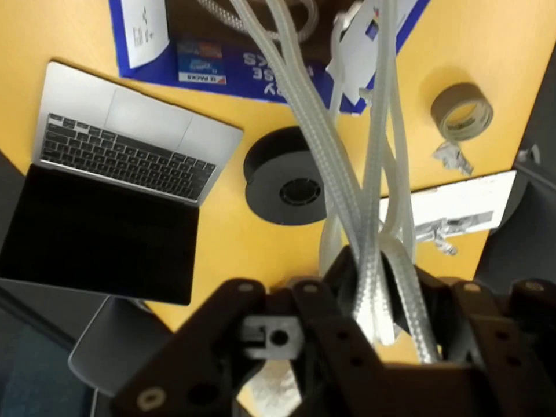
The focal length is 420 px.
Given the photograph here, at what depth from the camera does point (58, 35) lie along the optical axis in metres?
0.577

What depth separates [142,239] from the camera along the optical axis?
75.9 cm

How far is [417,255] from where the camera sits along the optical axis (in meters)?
1.093

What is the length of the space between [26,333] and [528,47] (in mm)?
3256

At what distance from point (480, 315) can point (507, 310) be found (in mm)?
14

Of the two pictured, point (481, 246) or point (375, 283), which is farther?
point (481, 246)

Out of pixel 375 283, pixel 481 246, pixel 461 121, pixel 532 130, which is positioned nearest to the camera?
pixel 375 283

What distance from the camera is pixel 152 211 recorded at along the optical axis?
794mm

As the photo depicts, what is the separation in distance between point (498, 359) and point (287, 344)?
2.11 inches

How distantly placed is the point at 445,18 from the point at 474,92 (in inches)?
5.49

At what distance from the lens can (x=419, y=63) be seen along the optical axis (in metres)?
0.661

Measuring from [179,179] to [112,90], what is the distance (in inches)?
7.95

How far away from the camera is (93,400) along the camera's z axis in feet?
10.996

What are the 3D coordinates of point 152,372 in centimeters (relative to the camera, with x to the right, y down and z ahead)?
(-2.7, 3.5, 9.1)

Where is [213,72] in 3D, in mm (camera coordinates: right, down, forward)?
(-63, -134, 420)

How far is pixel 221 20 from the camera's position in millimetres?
541

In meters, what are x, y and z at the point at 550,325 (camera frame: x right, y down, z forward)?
(0.070, 0.030, 0.107)

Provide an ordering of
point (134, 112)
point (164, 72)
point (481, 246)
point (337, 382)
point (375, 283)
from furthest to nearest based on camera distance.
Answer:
point (481, 246), point (134, 112), point (164, 72), point (375, 283), point (337, 382)

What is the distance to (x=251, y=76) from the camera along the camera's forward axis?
435 mm

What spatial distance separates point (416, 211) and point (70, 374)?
10.304 feet

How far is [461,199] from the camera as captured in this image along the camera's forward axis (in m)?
0.920

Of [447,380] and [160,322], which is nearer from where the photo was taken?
[447,380]
